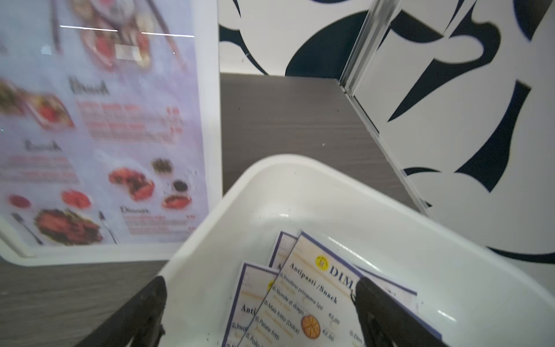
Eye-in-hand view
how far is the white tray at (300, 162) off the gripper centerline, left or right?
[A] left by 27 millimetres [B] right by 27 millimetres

B

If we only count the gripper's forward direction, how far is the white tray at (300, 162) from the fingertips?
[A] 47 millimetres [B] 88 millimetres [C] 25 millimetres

B

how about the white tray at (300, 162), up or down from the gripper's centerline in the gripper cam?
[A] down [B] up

B

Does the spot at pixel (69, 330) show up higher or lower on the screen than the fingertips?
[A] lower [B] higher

A

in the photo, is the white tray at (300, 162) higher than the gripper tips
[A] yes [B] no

A

